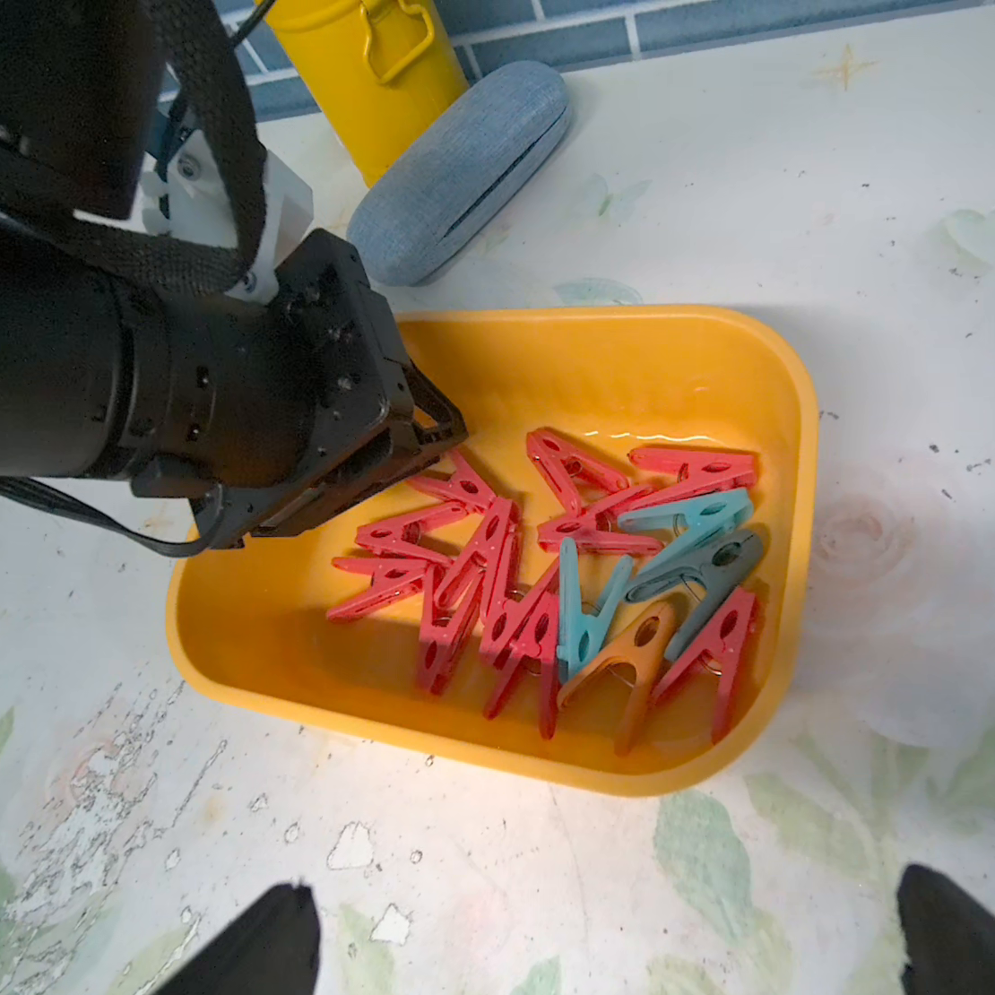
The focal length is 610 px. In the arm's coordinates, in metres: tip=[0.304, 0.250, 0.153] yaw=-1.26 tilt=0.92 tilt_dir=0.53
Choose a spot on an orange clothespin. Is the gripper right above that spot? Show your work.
Orange clothespin: at (638, 647)
Going straight down, the gripper lands at: (700, 874)
Gap right in the image ≈ -0.018 m
Gap up in the image ≈ 0.076 m
Image right, in the arm's axes = (cos(yaw), sin(yaw)) = (cos(-1.26), sin(-1.26)) = (0.306, -0.952)
Image up, in the arm's axes = (-sin(yaw), cos(yaw)) = (0.952, 0.306)
Move = gap right · image right + gap up · image up = -0.018 · (0.306, -0.952) + 0.076 · (0.952, 0.306) = (0.067, 0.040) m
Goal = tip + move = (0.304, 0.250) + (0.067, 0.040) = (0.371, 0.290) m
Length of the move = √(0.067² + 0.040²) = 0.078 m
Lined up (within 0.02 m)? 0.078 ≥ 0.02, so no
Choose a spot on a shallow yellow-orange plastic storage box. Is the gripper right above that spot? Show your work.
Shallow yellow-orange plastic storage box: at (638, 375)
Going straight down, the gripper lands at: (700, 874)
Gap right in the image ≈ -0.010 m
Gap up in the image ≈ 0.183 m
Image right, in the arm's axes = (cos(yaw), sin(yaw)) = (cos(-1.26), sin(-1.26)) = (0.306, -0.952)
Image up, in the arm's axes = (-sin(yaw), cos(yaw)) = (0.952, 0.306)
Move = gap right · image right + gap up · image up = -0.010 · (0.306, -0.952) + 0.183 · (0.952, 0.306) = (0.171, 0.066) m
Goal = tip + move = (0.304, 0.250) + (0.171, 0.066) = (0.475, 0.316) m
Length of the move = √(0.171² + 0.066²) = 0.183 m
Lined up (within 0.02 m)? 0.183 ≥ 0.02, so no
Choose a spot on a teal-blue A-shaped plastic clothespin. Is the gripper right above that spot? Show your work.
Teal-blue A-shaped plastic clothespin: at (584, 629)
Going straight down, the gripper lands at: (700, 874)
Gap right in the image ≈ -0.040 m
Gap up in the image ≈ 0.084 m
Image right, in the arm's axes = (cos(yaw), sin(yaw)) = (cos(-1.26), sin(-1.26)) = (0.306, -0.952)
Image up, in the arm's axes = (-sin(yaw), cos(yaw)) = (0.952, 0.306)
Move = gap right · image right + gap up · image up = -0.040 · (0.306, -0.952) + 0.084 · (0.952, 0.306) = (0.068, 0.064) m
Goal = tip + move = (0.304, 0.250) + (0.068, 0.064) = (0.372, 0.314) m
Length of the move = √(0.068² + 0.064²) = 0.093 m
Lined up (within 0.02 m)? 0.093 ≥ 0.02, so no
